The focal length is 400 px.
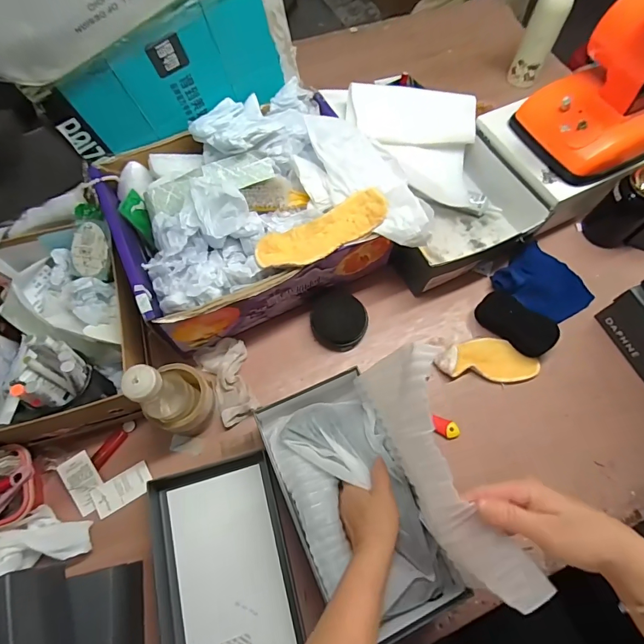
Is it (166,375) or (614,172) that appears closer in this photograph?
(166,375)

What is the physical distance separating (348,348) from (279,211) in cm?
24.5

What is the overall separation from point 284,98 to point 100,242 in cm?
37.3

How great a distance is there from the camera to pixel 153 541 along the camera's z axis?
526 millimetres

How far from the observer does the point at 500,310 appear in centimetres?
66.6

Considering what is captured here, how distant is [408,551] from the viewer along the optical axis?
1.593ft

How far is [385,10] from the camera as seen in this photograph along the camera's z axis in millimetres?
2180

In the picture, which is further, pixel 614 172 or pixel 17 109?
pixel 614 172

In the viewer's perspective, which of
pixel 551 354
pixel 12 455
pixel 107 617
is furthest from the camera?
pixel 551 354

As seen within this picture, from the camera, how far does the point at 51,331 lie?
0.567 m

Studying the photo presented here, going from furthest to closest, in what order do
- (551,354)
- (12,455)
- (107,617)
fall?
(551,354) → (12,455) → (107,617)

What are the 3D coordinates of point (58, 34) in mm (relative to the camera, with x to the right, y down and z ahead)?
(-300, -328, 453)

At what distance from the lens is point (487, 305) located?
2.214 feet

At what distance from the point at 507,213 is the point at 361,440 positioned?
519mm

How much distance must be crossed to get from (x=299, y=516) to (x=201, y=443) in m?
0.190

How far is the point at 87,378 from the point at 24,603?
9.72 inches

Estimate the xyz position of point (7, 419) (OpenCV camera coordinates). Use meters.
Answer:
(-0.398, 0.124, 0.503)

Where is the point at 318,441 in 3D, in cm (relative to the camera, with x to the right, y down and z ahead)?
(-0.5, 15.7, 52.2)

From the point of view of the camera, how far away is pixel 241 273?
537mm

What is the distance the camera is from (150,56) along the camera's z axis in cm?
54.0

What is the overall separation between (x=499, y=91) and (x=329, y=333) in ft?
2.404

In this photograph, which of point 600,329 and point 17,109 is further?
point 600,329

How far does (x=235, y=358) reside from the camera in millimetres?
624
